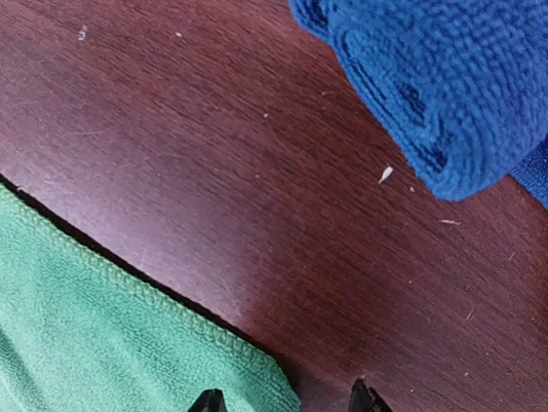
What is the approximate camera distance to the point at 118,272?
0.101 meters

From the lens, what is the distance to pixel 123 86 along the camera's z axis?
95 millimetres

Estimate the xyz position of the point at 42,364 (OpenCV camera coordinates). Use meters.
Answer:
(-0.094, 0.063, 0.109)

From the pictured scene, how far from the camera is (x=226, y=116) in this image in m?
0.093

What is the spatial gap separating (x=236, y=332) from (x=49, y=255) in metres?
0.069

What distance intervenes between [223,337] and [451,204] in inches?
3.05

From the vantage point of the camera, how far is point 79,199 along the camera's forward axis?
3.97 inches

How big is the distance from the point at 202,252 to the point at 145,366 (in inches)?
1.83

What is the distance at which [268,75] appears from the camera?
0.297ft

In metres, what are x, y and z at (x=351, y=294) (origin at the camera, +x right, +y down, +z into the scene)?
(0.022, 0.025, 0.096)

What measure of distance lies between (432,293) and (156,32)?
0.113 meters

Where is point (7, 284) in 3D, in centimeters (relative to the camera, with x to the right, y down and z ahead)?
(-10.5, 2.9, 10.7)

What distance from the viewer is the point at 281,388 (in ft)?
0.322

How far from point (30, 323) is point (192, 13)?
0.407 ft

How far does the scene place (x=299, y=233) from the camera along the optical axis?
95 millimetres

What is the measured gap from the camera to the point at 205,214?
9.7 cm

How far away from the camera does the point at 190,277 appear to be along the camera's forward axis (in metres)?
0.100

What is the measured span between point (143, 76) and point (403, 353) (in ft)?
0.381
